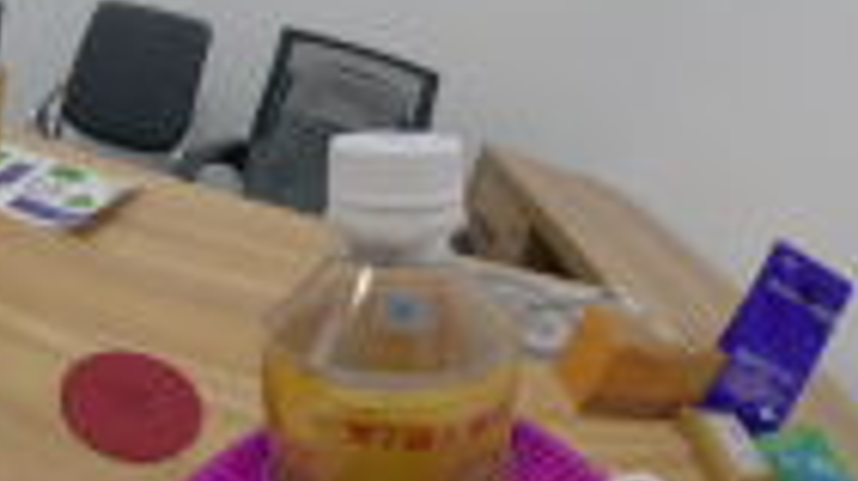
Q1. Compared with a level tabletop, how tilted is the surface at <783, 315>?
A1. 81°

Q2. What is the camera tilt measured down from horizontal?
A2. 21°

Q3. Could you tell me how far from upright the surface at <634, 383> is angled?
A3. 1°

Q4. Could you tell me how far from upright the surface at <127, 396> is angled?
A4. 89°

